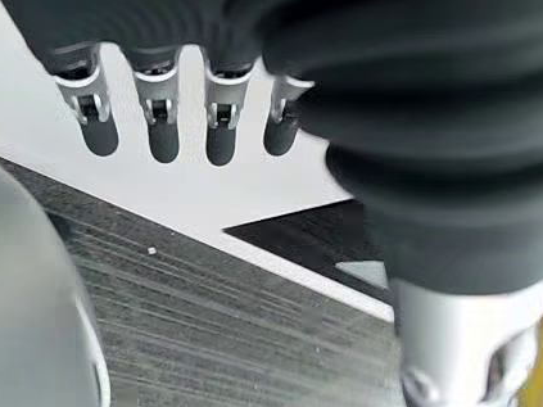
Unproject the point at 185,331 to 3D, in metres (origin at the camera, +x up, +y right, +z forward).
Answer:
(-0.219, -0.147, 0.652)

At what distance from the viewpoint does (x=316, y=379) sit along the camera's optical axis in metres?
0.796

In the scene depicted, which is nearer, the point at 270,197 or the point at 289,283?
the point at 270,197

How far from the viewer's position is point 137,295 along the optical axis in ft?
2.016

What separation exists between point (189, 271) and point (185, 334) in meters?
0.108

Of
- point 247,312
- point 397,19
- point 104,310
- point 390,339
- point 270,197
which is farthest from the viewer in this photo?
point 390,339

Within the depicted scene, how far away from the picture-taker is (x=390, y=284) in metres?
0.063

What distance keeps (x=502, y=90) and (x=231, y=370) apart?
2.375 ft

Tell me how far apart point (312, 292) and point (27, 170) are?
0.562 metres

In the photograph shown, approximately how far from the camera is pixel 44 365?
11.0cm

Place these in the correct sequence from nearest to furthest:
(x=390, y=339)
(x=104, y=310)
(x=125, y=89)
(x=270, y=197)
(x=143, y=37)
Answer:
1. (x=143, y=37)
2. (x=125, y=89)
3. (x=270, y=197)
4. (x=104, y=310)
5. (x=390, y=339)

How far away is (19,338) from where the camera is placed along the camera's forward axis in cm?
10.8

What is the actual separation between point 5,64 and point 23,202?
190 mm

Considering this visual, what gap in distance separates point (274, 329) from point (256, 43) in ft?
2.412

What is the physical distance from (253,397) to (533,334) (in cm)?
73.1

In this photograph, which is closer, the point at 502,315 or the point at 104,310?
the point at 502,315

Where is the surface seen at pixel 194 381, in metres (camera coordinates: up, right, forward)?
(-0.306, -0.132, 0.648)

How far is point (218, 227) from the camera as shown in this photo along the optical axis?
58.3 cm

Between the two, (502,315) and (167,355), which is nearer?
(502,315)

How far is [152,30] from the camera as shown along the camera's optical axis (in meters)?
0.074

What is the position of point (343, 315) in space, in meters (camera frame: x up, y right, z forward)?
(-0.240, 0.153, 0.858)

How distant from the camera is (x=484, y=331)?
0.206 feet

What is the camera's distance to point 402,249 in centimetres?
6.4
